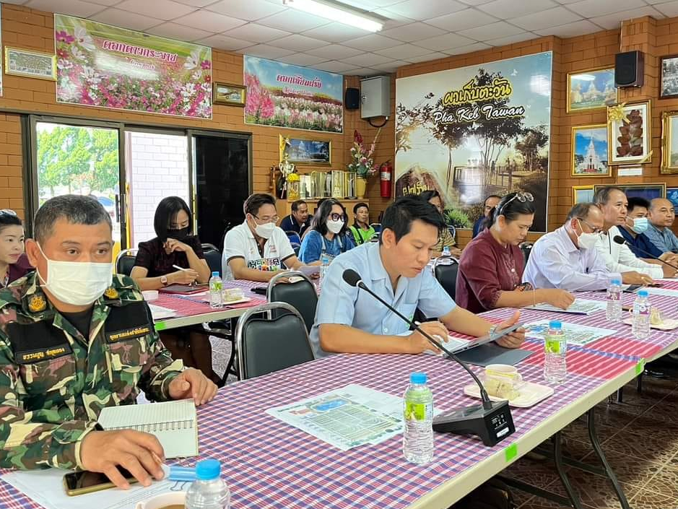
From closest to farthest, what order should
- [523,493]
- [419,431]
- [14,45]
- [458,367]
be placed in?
1. [419,431]
2. [458,367]
3. [523,493]
4. [14,45]

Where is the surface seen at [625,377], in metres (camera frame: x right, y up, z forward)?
(0.96, -0.41, 1.90)

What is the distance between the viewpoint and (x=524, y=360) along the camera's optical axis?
2020 mm

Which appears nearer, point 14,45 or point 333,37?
point 14,45

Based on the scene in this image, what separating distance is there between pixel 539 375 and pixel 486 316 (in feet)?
3.21

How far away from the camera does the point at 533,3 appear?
5.65m

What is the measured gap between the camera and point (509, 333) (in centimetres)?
219

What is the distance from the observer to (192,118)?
22.7 ft

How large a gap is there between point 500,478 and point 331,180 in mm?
6778

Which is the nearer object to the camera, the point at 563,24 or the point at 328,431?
the point at 328,431

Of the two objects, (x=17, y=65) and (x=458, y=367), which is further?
(x=17, y=65)

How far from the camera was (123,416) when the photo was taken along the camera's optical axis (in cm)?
137

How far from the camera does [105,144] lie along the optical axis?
247 inches

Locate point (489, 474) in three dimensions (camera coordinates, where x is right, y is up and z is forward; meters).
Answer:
(0.33, -0.48, 1.25)

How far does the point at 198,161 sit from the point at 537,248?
15.4 feet

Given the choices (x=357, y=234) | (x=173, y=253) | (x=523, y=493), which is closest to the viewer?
(x=523, y=493)

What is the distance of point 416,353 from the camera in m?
2.10

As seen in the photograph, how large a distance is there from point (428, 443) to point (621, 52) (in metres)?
6.36

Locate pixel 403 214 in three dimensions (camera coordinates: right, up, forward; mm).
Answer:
(254, 158, 2206)

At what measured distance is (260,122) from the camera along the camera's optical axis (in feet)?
25.1

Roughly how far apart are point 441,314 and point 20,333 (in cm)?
166

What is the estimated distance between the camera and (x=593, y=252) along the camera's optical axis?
12.8 feet

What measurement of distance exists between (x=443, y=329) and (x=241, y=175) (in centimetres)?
591
